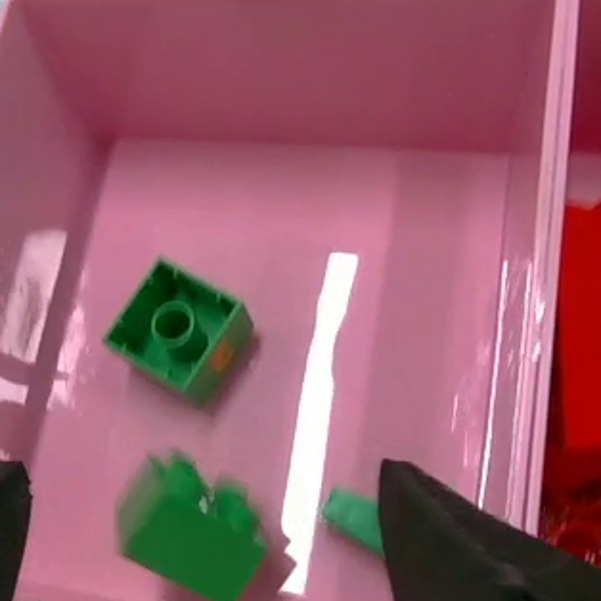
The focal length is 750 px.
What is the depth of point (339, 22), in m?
0.198
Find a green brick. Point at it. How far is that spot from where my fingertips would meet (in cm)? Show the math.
Where the fingertips would meet: pixel (198, 477), depth: about 14.9 cm
Green brick: pixel (180, 328), depth: about 22.9 cm
Forward = object depth - fingertip depth = 22.9 - 14.9 = 8.0 cm
Right of the fingertips: about -0.8 cm
Down from the fingertips: about -3.7 cm
Total distance = sqrt(forward^2 + right^2 + down^2) = sqrt(8.0^2 + (-0.8)^2 + (-3.7)^2) = 8.9 cm
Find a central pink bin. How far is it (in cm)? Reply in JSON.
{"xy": [339, 150], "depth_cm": 25.1}
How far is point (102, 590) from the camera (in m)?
0.225
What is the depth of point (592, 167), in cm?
22.4
